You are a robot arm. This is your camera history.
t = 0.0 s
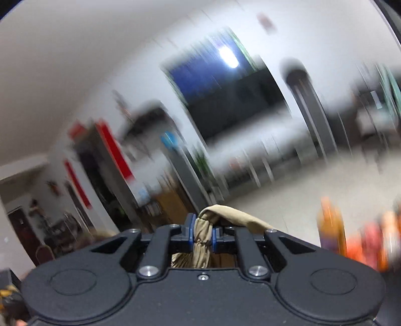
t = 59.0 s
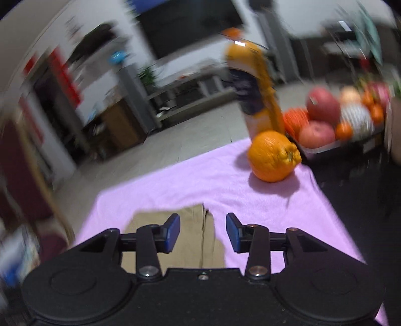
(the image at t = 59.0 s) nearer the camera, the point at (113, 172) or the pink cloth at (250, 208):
the pink cloth at (250, 208)
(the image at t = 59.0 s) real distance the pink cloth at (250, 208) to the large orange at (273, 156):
0.1 m
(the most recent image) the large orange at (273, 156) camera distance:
0.3 m
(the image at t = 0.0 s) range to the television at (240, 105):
2.3 m
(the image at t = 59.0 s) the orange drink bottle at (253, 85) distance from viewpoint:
0.3 m
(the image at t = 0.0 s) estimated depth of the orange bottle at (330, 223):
0.4 m
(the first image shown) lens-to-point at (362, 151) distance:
1.7 m
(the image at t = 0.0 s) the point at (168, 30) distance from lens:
2.2 m
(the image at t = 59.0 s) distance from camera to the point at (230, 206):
0.3 m
